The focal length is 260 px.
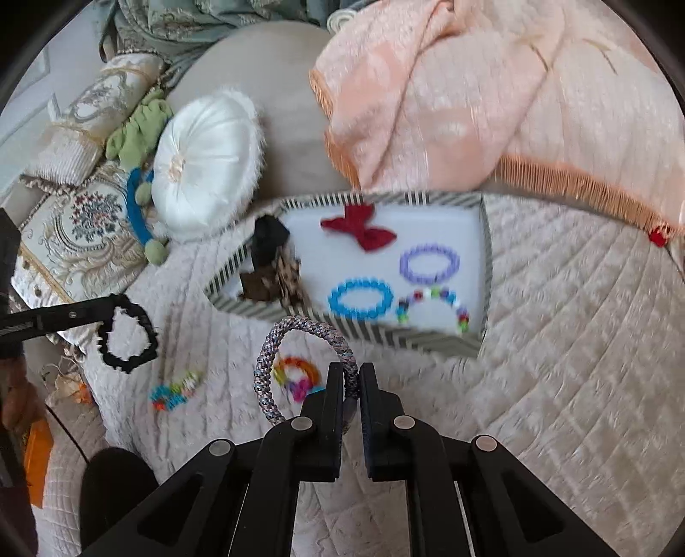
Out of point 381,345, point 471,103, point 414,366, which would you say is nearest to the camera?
point 414,366

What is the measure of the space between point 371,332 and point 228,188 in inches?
17.12

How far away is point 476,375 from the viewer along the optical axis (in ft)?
0.639

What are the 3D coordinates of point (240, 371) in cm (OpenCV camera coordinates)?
(-10.9, 7.1, 25.8)

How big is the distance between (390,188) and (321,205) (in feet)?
0.431

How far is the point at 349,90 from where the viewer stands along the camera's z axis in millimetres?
343

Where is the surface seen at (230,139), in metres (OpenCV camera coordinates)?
(-0.230, -0.333, 0.423)

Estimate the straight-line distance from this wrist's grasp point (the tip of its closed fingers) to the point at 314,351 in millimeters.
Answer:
128

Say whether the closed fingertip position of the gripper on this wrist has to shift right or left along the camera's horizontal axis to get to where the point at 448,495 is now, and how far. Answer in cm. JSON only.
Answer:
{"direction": "right", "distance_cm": 2.4}

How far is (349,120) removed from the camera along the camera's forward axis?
1.212 feet

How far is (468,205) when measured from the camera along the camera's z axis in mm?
318

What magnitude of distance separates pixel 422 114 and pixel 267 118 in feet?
1.124

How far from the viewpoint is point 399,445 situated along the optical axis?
73 millimetres

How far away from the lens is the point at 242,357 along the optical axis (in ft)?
0.888

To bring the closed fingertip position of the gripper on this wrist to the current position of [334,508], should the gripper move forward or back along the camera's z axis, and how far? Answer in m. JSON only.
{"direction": "forward", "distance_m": 0.019}

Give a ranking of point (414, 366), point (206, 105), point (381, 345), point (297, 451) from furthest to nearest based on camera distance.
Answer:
point (206, 105) > point (381, 345) > point (414, 366) > point (297, 451)

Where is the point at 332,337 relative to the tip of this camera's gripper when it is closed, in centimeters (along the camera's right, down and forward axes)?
(-0.7, -2.0, 0.1)

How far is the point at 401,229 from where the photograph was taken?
346mm

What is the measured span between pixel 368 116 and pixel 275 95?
250 millimetres

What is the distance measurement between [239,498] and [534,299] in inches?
11.37

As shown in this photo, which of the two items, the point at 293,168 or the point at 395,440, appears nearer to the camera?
the point at 395,440

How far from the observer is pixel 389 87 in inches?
12.51

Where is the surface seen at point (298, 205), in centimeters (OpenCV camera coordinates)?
(-8.0, -17.2, 43.4)

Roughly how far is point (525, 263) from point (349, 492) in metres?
0.298

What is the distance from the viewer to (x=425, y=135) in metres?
0.357

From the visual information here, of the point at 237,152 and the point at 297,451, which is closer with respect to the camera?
the point at 297,451
